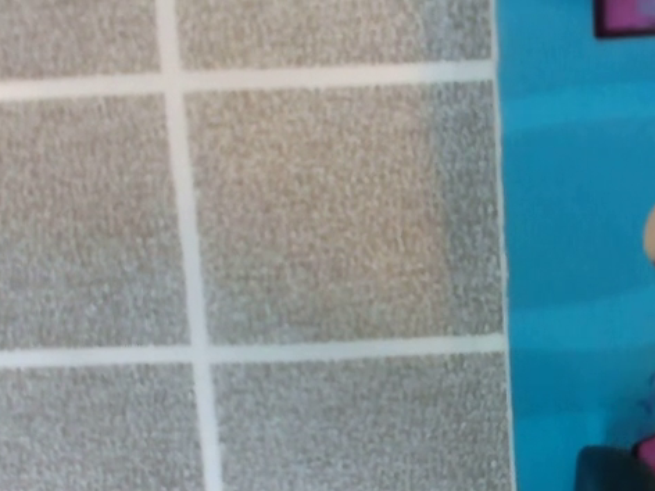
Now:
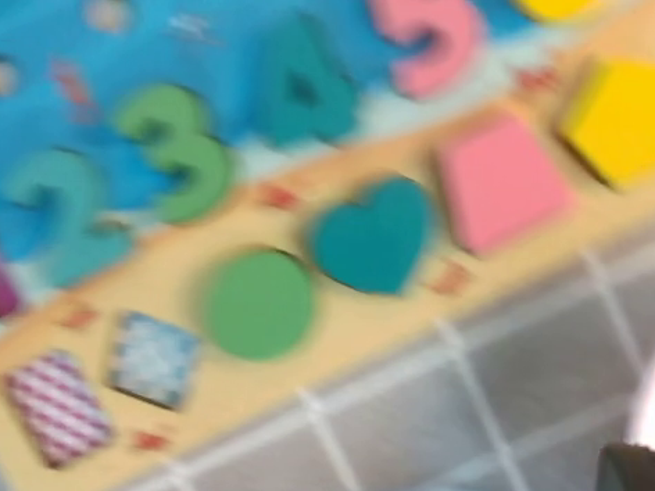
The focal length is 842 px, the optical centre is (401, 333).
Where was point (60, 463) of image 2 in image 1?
out of view
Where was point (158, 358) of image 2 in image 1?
out of view
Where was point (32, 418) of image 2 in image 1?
out of view
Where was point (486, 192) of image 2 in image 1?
out of view
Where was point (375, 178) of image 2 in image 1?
out of view
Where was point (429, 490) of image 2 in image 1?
out of view
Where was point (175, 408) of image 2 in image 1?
out of view
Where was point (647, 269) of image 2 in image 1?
out of view
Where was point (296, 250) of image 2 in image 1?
out of view
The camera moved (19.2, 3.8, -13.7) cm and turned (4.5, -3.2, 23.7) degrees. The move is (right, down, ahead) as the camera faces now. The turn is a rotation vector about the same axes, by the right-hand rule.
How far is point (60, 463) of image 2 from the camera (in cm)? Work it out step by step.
Match in image 1: out of view, so can't triangulate
Estimated depth ≈ 27.1 cm
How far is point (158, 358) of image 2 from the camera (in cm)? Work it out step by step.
Match in image 1: out of view, so can't triangulate
Estimated depth ≈ 26.6 cm
